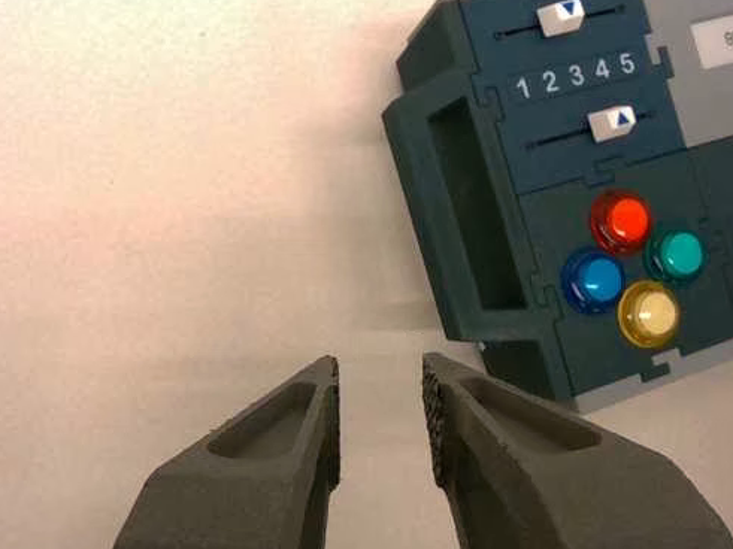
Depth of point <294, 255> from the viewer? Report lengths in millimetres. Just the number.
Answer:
373
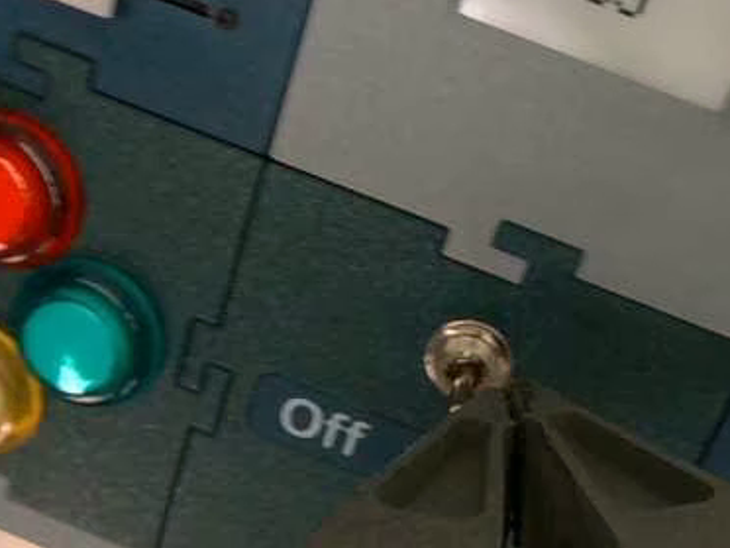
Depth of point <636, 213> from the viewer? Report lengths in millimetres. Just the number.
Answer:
147
